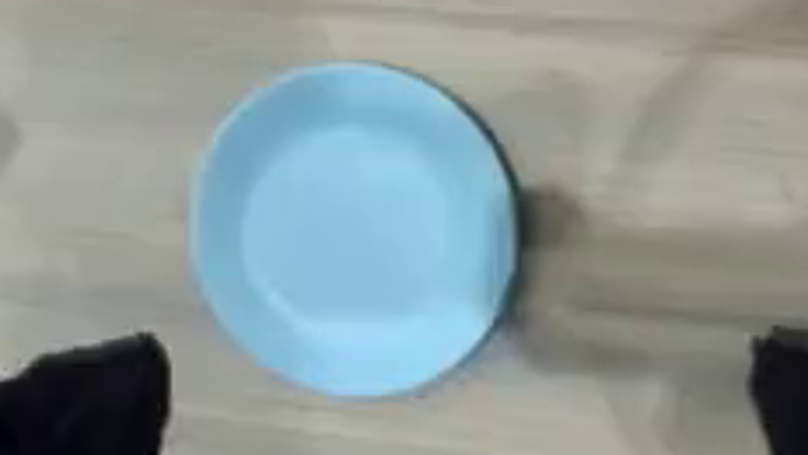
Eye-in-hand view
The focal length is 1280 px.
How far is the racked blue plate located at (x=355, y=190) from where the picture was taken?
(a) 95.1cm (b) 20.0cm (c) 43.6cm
(c) 43.6cm
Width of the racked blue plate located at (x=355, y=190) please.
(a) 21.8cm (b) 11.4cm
(b) 11.4cm
